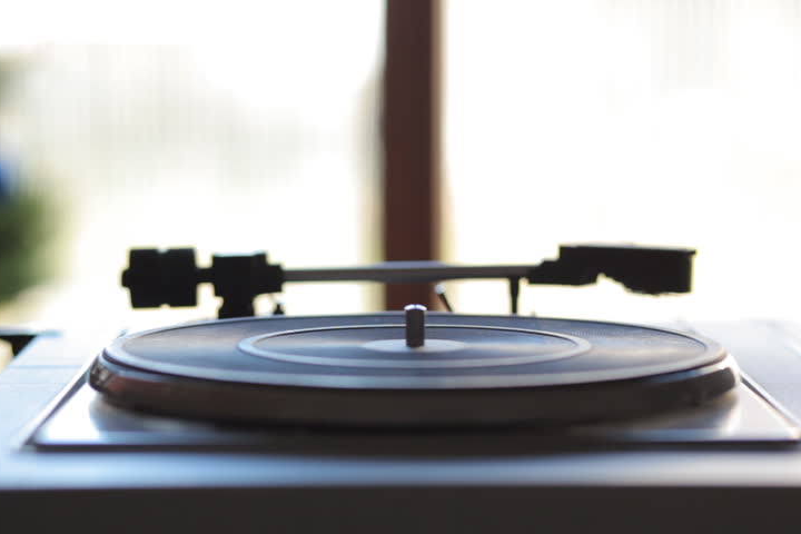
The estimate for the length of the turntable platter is 12 inches.
